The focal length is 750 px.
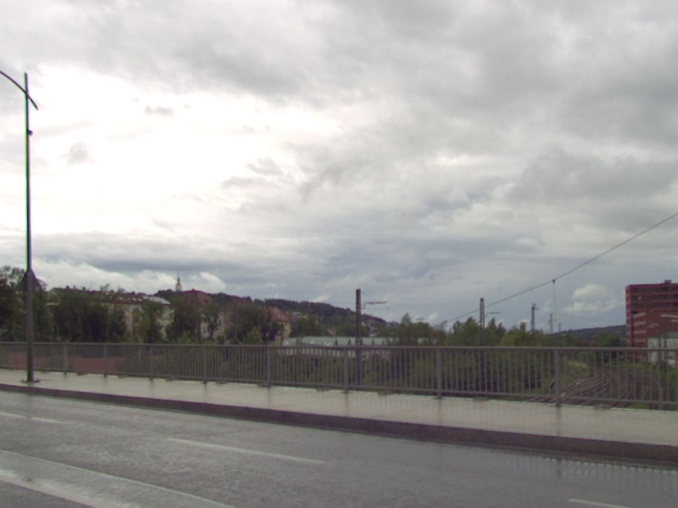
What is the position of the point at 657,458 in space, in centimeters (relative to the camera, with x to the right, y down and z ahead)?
(383, 240, 893)

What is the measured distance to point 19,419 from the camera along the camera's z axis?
13513 millimetres

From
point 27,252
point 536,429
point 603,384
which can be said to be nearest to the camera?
point 536,429

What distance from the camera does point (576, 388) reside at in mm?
12859

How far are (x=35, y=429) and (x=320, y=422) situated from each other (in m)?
4.63

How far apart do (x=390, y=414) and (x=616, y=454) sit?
168 inches

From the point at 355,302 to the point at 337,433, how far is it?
63.8 m

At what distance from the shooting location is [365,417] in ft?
40.0

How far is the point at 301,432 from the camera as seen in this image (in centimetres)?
1182

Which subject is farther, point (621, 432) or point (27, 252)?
point (27, 252)

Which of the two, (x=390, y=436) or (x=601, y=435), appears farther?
(x=390, y=436)

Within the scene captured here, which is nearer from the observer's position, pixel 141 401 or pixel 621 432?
pixel 621 432

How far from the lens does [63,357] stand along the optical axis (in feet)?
80.2

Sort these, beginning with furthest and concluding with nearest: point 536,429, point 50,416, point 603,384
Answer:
point 50,416, point 603,384, point 536,429

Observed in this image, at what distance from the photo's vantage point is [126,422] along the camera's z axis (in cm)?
1283

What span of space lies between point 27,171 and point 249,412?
38.7 ft

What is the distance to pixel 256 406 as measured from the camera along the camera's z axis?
556 inches

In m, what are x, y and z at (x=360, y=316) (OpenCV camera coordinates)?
(2.15, 6.19, 75.73)

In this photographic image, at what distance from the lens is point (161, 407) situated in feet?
51.2

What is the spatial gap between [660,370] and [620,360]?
692 mm

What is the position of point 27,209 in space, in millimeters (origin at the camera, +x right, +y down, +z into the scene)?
(-8806, -1192, 21490)

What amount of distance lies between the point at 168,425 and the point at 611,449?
700cm

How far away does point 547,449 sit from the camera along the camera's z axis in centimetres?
969
